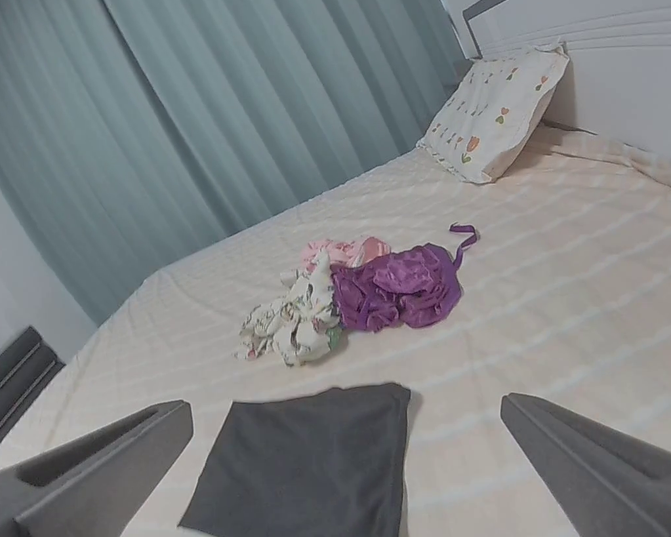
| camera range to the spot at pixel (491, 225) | 66 centimeters. |
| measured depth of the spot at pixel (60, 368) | 217 centimeters. |
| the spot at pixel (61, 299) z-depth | 236 centimeters. |
